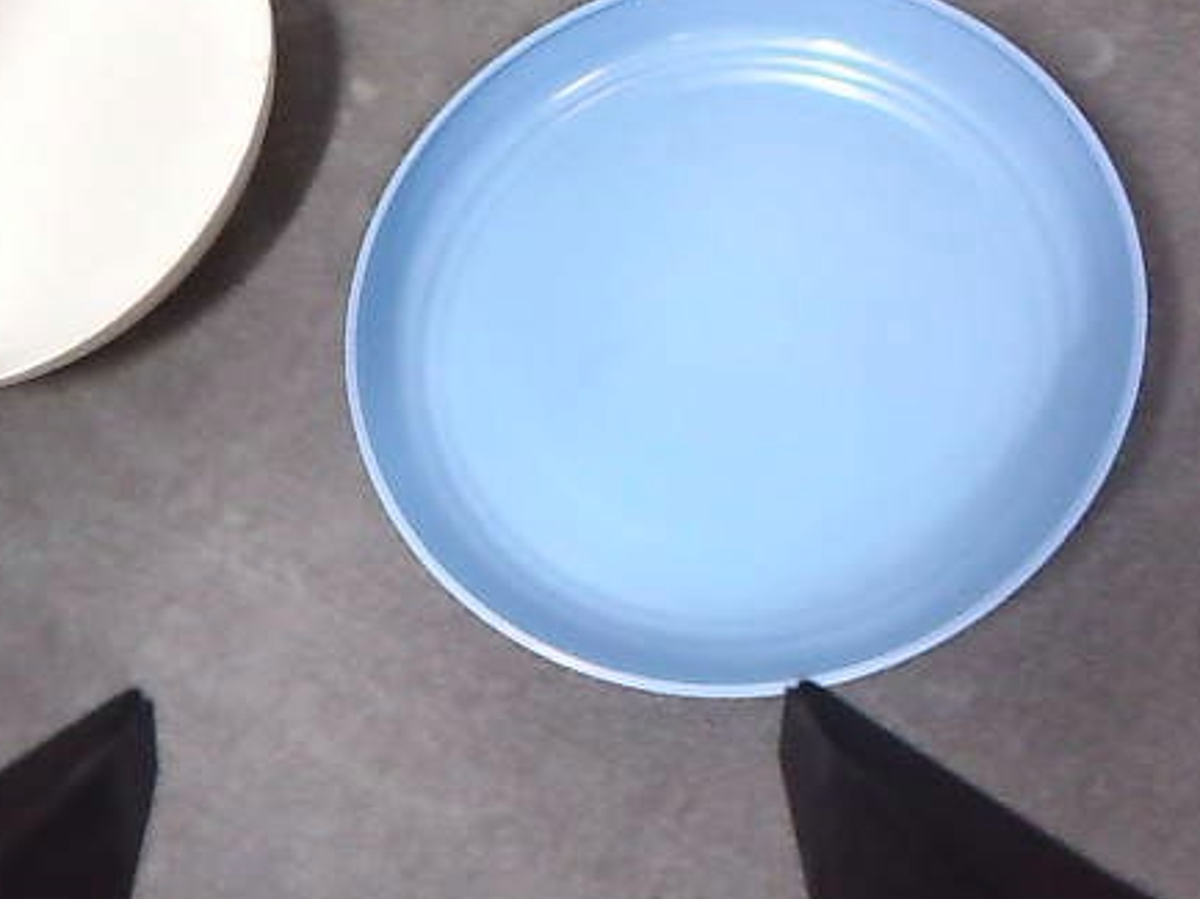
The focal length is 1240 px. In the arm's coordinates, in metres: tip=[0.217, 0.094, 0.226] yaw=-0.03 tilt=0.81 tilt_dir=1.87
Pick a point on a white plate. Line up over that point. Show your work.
White plate: pixel (6, 112)
Where the gripper would land: (732, 856)
Error right in the picture ≈ -0.227 m
Error up in the picture ≈ 0.244 m
Picture right, in the arm's axes = (cos(yaw), sin(yaw)) = (cos(-0.03), sin(-0.03)) = (1.000, -0.030)
Picture up, in the arm's axes = (-sin(yaw), cos(yaw)) = (0.030, 1.000)
Move = error right × picture right + error up × picture up = -0.227 × (1.000, -0.030) + 0.244 × (0.030, 1.000) = (-0.220, 0.251) m
Target = tip + move = (0.217, 0.094) + (-0.220, 0.251) = (-0.003, 0.345) m
Distance to move = √((-0.220)² + 0.251²) = 0.334 m
Already lined up (within 0.02 m)? 0.334 ≥ 0.02, so no
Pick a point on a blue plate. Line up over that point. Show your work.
Blue plate: pixel (747, 319)
Where the gripper would land: (732, 856)
Error right in the picture ≈ 0.016 m
Error up in the picture ≈ 0.137 m
Picture right, in the arm's axes = (cos(yaw), sin(yaw)) = (cos(-0.03), sin(-0.03)) = (1.000, -0.030)
Picture up, in the arm's axes = (-sin(yaw), cos(yaw)) = (0.030, 1.000)
Move = error right × picture right + error up × picture up = 0.016 × (1.000, -0.030) + 0.137 × (0.030, 1.000) = (0.020, 0.137) m
Target = tip + move = (0.217, 0.094) + (0.020, 0.137) = (0.237, 0.231) m
Distance to move = √(0.020² + 0.137²) = 0.138 m
Already lined up (within 0.02 m)? 0.138 ≥ 0.02, so no
